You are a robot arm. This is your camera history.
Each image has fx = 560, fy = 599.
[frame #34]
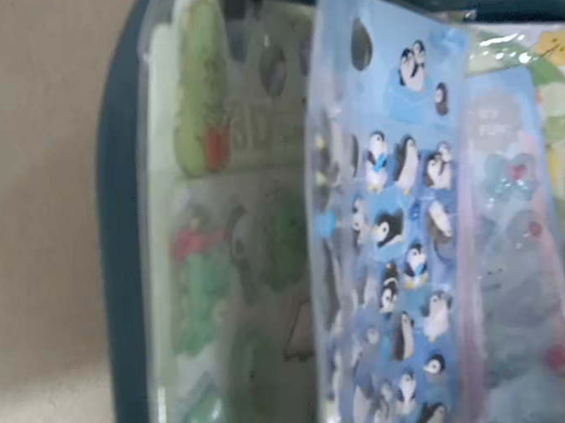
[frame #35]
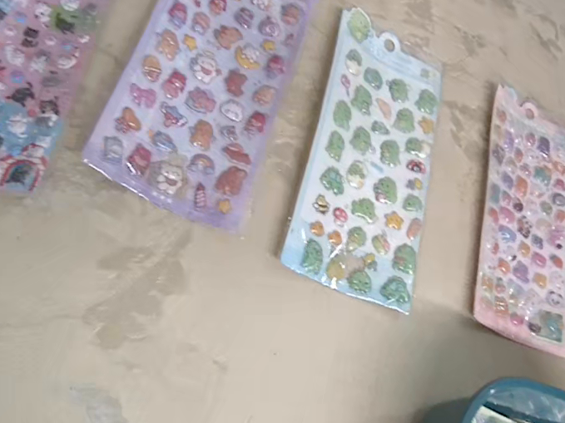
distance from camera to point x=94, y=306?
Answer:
29.7 cm
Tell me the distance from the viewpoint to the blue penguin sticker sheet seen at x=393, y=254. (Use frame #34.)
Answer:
12.9 cm
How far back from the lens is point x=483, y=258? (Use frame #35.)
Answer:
39.5 cm
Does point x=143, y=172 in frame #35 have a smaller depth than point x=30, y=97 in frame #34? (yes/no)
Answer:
no
